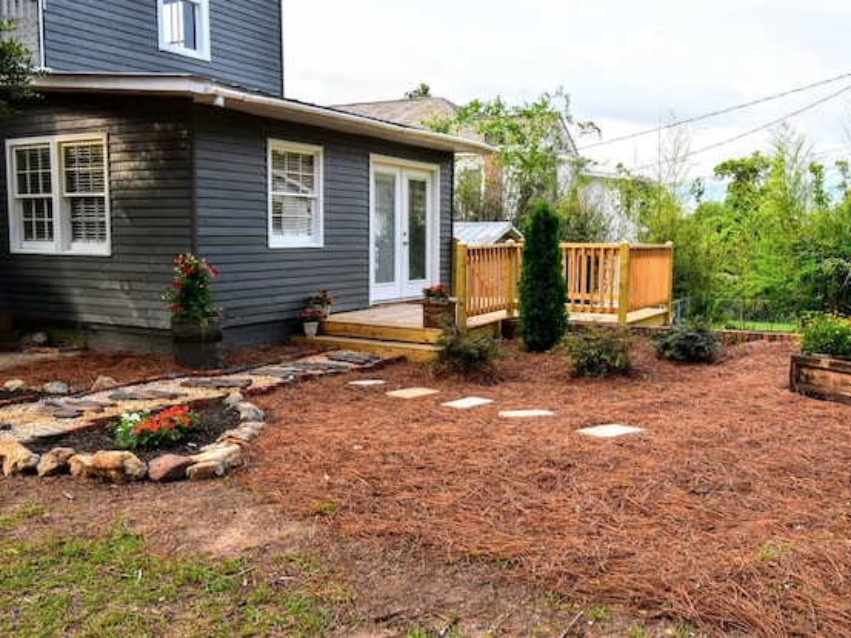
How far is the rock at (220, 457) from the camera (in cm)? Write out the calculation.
Edges: (191, 457), (242, 456)
True size ~ 27.1 cm
Apparent size = sqrt((242 - 191)**2 + (457 - 456)**2) = 51 px
Focal length ~ 750 px
Depth = focal length * true size / apparent size = 750 * 27.1 / 51 = 398.5 cm
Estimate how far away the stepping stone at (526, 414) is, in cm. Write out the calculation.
Edges: (498, 415), (554, 413)
True size ~ 40.2 cm
Apparent size = sqrt((554 - 498)**2 + (415 - 413)**2) = 56 px
Depth = focal length * true size / apparent size = 750 * 40.2 / 56 = 538.4 cm
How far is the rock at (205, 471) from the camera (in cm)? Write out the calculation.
Edges: (185, 473), (224, 468)
True size ~ 20.2 cm
Apparent size = sqrt((224 - 185)**2 + (473 - 468)**2) = 39 px
Depth = focal length * true size / apparent size = 750 * 20.2 / 39 = 388.5 cm
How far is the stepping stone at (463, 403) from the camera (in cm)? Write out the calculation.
Edges: (441, 405), (492, 400)
True size ~ 40.2 cm
Apparent size = sqrt((492 - 441)**2 + (405 - 400)**2) = 51 px
Depth = focal length * true size / apparent size = 750 * 40.2 / 51 = 591.2 cm
